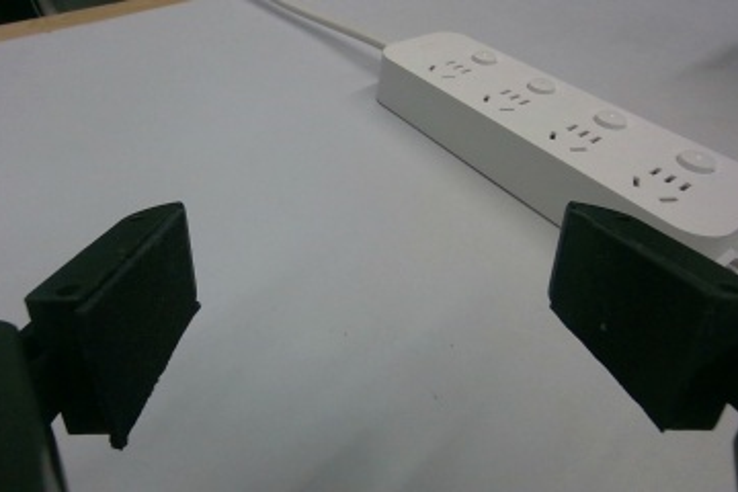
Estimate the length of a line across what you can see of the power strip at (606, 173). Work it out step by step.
Real size ≈ 19.4 cm
Edges: (382, 69), (735, 233)
Apparent size = √((735 − 382)² + (233 − 69)²) = 389 px
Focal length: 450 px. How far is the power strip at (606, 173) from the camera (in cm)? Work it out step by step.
Distance from the camera = focal length × real size ÷ apparent size = 450 × 19.4 ÷ 389 = 22.4 cm
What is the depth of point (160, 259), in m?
0.09
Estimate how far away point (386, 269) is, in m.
0.19
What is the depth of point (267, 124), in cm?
27.1
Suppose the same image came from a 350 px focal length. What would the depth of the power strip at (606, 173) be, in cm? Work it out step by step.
Distance from the camera = focal length × real size ÷ apparent size = 350 × 19.4 ÷ 389 = 17.5 cm
